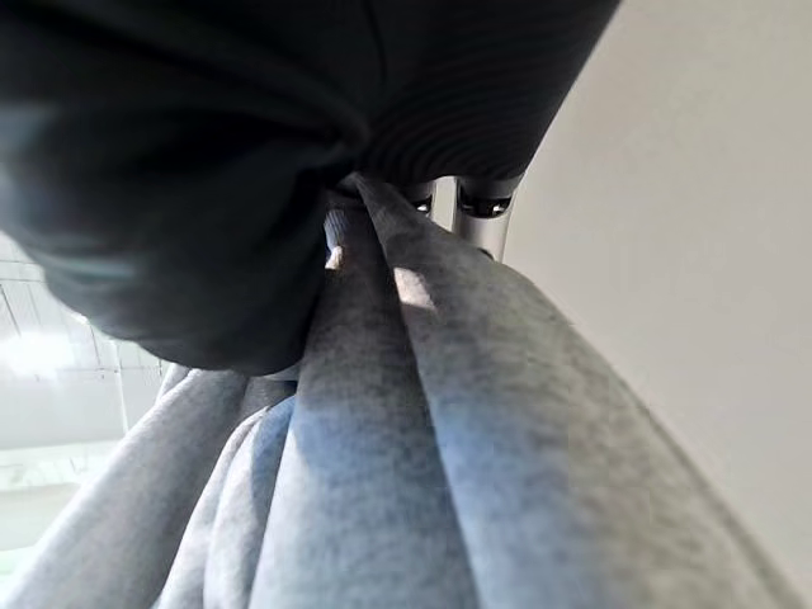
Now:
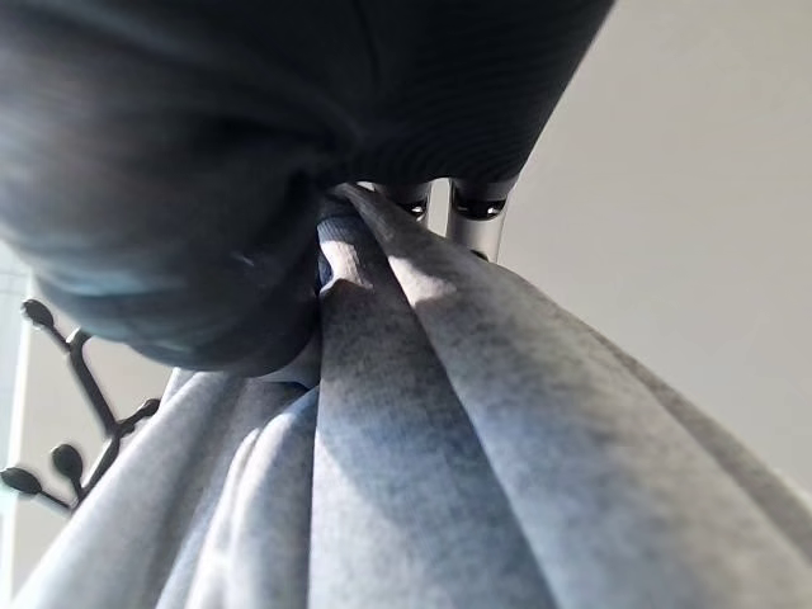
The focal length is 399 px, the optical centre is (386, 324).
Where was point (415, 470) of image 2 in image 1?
moved
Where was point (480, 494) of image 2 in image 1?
moved
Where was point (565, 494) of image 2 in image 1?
moved
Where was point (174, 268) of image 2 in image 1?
on the gripper
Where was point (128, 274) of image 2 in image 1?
moved
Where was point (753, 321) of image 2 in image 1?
out of view
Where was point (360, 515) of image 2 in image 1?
moved
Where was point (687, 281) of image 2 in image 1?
out of view
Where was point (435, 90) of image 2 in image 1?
on the gripper
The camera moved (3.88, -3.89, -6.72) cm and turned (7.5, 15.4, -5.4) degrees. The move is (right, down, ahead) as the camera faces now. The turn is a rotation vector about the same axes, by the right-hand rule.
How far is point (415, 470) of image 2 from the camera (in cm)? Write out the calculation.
Match in image 1: it moved, so can't triangulate
Depth by eye ≈ 7.0 cm
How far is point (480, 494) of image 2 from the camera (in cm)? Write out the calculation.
Match in image 1: it moved, so can't triangulate
Depth by eye ≈ 6.7 cm
